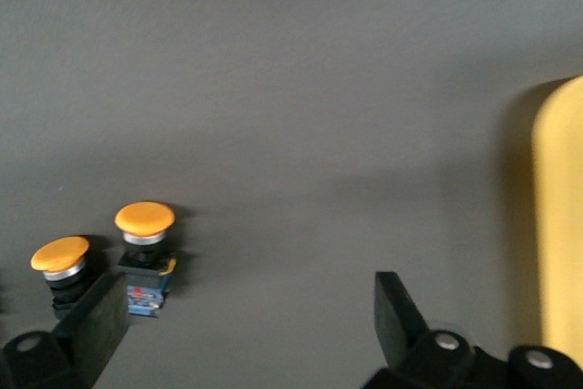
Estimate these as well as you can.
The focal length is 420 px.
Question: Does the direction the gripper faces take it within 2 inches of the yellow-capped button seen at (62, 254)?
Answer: no

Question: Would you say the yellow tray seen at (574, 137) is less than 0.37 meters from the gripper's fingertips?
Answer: yes

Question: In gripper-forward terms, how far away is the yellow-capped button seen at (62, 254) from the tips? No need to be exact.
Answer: 0.14 meters

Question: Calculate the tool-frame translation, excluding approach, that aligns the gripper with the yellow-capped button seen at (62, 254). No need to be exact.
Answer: left by 0.14 meters, then down by 0.04 meters

